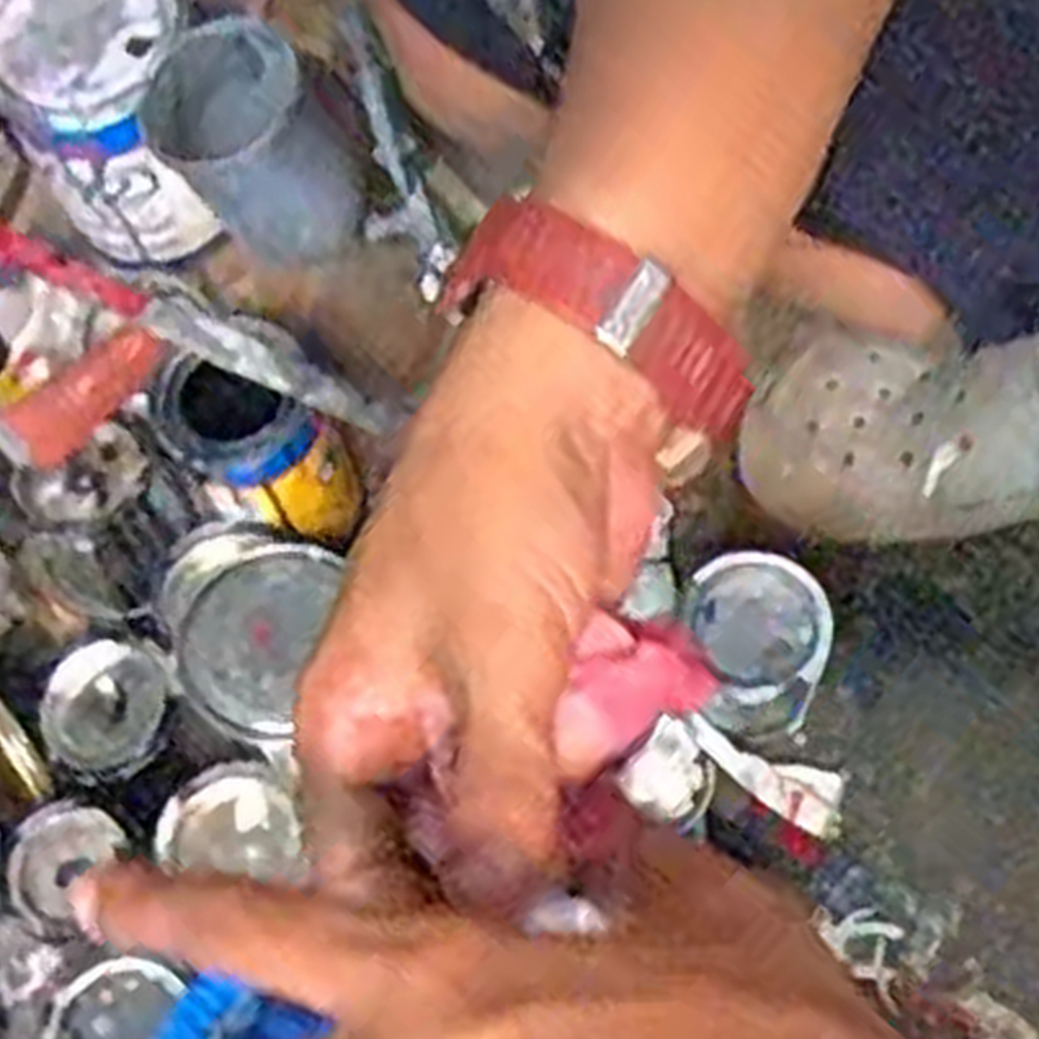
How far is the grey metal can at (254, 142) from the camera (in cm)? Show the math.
Edges: (172, 39), (360, 248)
Real size ≈ 13.9 cm
Apparent size = √((360 - 172)² + (248 - 39)²) = 281 px
Focal length ≈ 1570 px
Distance = focal length · real size / apparent size = 1570 · 13.9 / 281 = 77.7 cm
